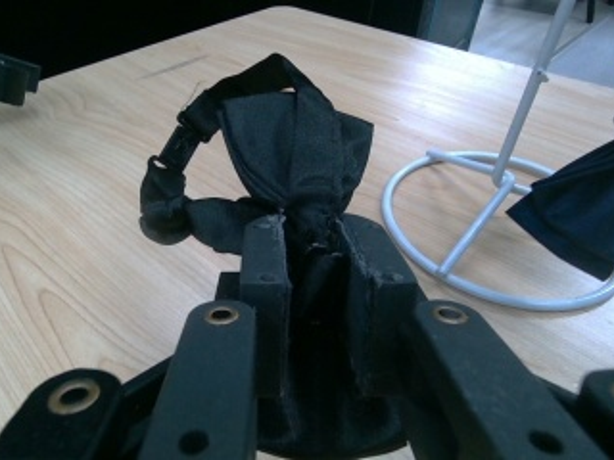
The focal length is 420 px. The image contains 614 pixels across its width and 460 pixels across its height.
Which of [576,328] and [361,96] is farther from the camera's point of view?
[361,96]

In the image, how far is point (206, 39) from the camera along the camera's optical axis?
47.9 cm

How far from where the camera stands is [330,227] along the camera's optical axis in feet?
0.34

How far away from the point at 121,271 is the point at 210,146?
128 mm

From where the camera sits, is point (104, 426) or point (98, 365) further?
point (98, 365)

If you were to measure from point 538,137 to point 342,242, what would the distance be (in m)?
0.30

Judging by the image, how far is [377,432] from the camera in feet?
0.27

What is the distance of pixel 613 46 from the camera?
2303 millimetres

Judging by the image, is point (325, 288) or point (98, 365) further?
point (98, 365)

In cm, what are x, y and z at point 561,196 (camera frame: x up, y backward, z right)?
(1.3, -16.9, 9.8)

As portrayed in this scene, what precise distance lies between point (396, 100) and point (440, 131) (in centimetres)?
5.8

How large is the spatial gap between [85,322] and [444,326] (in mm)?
180

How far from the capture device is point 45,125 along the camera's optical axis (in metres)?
0.33

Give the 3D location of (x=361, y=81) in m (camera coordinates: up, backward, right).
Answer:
(0.141, -0.400, 0.051)

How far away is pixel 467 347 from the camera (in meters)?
0.06

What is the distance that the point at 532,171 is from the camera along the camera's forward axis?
0.29 meters

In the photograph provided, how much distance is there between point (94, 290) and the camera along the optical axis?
20.7cm

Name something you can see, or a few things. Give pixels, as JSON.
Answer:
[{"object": "looped neck strap", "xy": [173, 181]}, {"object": "black bow tie", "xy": [294, 152]}]
